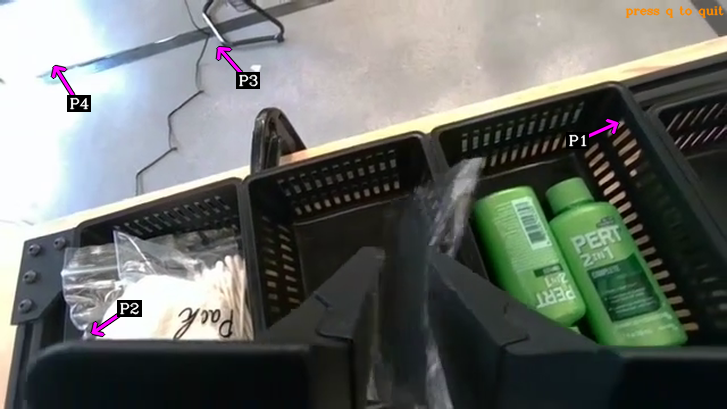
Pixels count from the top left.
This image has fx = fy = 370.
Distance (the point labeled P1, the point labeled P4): 224 cm
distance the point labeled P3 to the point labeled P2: 160 cm
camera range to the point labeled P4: 168 cm
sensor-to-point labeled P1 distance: 21 cm
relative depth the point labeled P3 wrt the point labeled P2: 134 cm
